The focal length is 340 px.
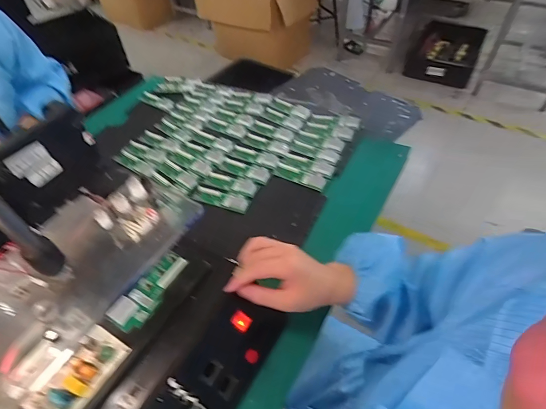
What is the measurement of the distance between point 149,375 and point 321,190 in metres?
0.386

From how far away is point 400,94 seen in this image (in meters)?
2.019

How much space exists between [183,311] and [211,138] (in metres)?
0.413

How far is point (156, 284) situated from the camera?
39.3 centimetres

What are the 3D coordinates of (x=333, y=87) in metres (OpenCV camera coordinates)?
(0.199, -0.385, 1.116)

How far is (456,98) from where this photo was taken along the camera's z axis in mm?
2154

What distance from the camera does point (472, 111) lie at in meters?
2.042

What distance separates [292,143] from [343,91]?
20.67 inches

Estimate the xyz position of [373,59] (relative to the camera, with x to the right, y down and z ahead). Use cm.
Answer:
(73.7, -107.1, 250.5)

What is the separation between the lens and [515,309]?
0.233m

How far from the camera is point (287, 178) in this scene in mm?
622

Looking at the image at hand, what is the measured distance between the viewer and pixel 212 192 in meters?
0.609

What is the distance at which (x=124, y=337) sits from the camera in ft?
1.171

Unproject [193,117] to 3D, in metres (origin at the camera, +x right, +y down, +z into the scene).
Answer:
(-0.177, -0.195, 0.762)

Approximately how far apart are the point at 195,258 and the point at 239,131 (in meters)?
0.374

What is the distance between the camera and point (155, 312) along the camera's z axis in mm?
375

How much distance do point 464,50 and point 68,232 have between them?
280.3 centimetres

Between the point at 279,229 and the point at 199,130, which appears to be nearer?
the point at 279,229

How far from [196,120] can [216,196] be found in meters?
0.234

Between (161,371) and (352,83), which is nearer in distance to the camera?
(161,371)

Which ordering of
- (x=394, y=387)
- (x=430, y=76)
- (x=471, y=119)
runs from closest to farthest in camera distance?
(x=394, y=387) → (x=471, y=119) → (x=430, y=76)

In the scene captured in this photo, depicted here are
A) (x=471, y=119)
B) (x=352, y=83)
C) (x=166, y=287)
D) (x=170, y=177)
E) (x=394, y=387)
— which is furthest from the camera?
(x=471, y=119)

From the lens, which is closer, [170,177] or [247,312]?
[247,312]
